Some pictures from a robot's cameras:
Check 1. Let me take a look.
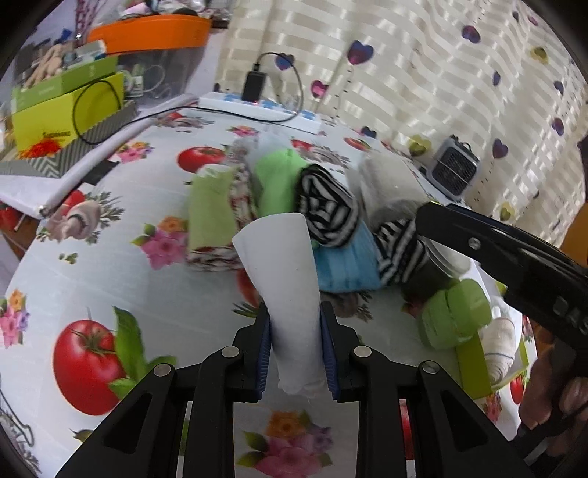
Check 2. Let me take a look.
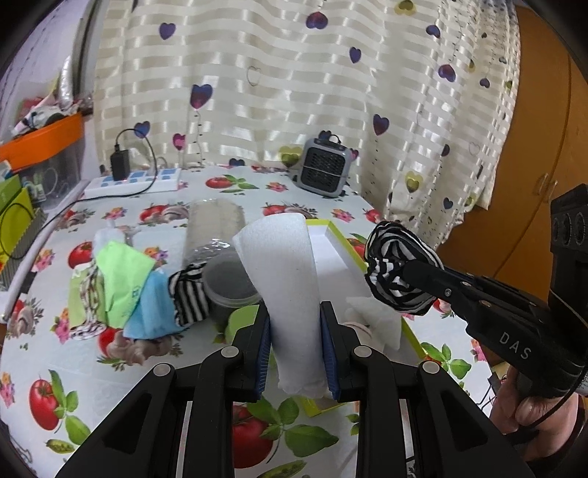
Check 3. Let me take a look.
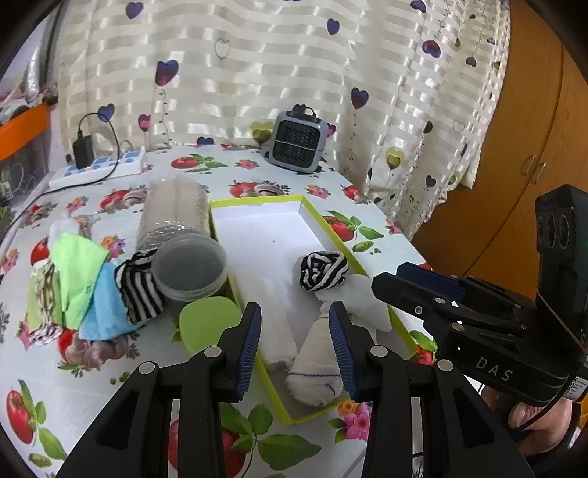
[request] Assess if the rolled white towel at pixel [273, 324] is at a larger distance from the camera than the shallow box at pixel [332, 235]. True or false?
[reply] false
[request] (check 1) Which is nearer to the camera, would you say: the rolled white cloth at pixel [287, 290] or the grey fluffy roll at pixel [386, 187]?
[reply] the rolled white cloth
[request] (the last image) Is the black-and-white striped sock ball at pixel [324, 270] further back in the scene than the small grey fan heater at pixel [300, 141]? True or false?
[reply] false
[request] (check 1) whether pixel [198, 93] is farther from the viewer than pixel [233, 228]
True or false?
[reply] true
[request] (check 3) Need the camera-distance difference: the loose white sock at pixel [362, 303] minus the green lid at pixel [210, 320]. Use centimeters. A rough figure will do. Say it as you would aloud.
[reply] six centimetres
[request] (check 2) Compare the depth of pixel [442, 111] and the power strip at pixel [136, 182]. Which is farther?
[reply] pixel [442, 111]
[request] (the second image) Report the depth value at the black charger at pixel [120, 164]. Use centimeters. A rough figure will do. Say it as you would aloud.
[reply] thirty-eight centimetres
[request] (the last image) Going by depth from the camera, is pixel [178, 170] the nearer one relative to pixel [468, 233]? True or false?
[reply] true
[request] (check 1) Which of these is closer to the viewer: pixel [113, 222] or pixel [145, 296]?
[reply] pixel [145, 296]
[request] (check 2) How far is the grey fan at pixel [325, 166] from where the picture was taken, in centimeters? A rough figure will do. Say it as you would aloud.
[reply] fifty-one centimetres
